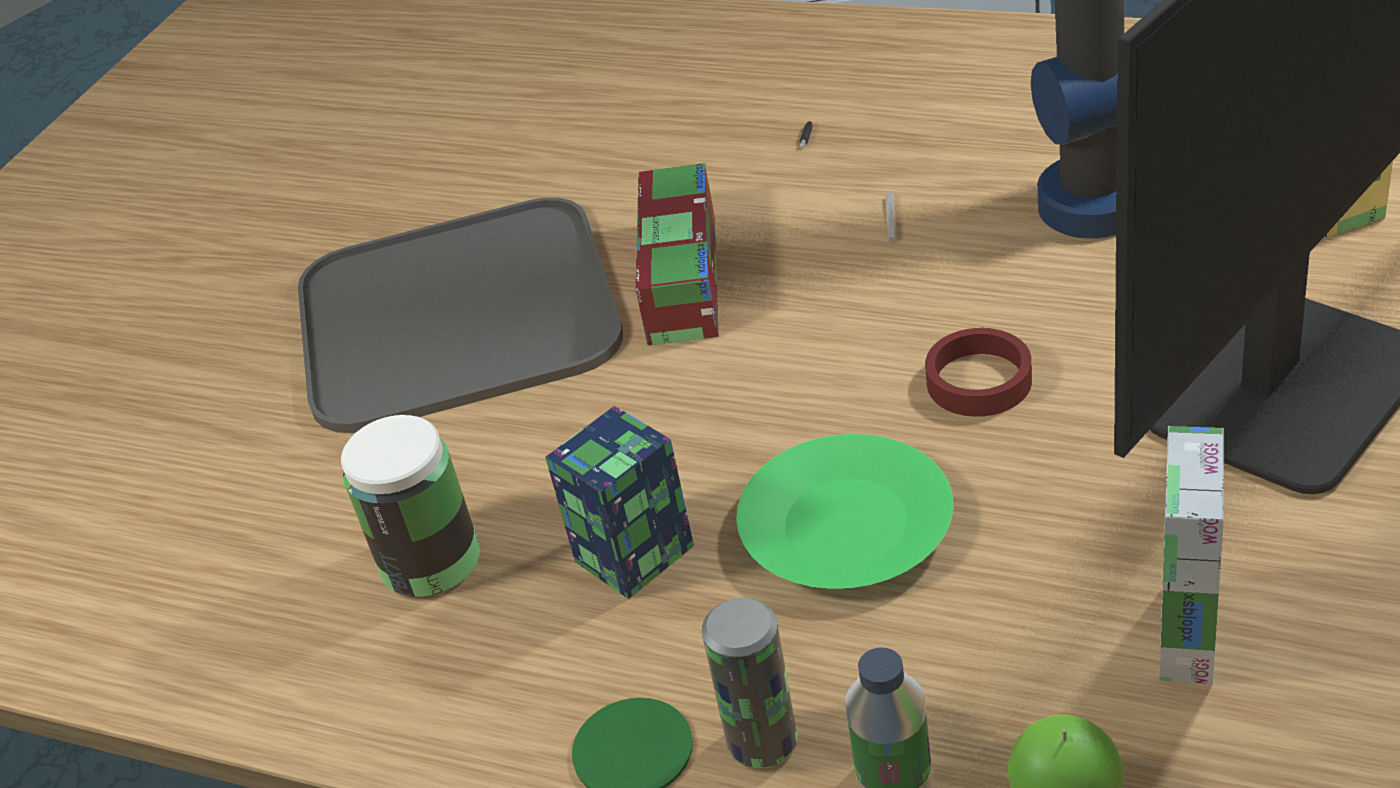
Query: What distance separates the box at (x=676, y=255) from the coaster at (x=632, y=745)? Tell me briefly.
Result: My estimate is 0.53 metres.
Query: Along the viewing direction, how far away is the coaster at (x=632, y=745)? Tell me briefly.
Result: It's roughly 1.30 metres from the lens.
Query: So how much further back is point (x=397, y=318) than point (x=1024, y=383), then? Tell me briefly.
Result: About 0.23 metres further away.
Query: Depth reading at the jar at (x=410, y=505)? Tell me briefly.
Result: Somewhere near 1.38 metres.
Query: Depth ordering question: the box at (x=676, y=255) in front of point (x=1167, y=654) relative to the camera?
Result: No.
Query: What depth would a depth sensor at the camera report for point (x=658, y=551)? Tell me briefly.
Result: Looks like 1.42 metres.
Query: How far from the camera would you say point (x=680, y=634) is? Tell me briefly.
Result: 1.38 metres from the camera.
